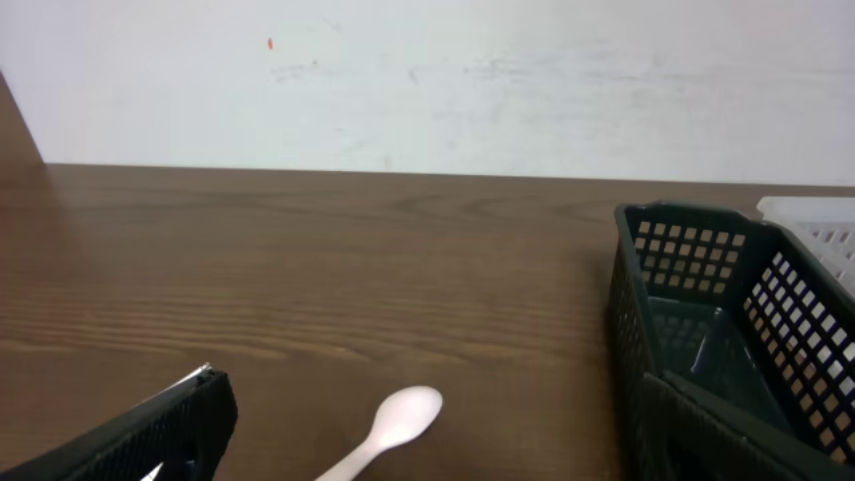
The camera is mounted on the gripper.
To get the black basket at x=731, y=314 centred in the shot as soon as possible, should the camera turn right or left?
right

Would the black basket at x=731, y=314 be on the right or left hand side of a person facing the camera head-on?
left

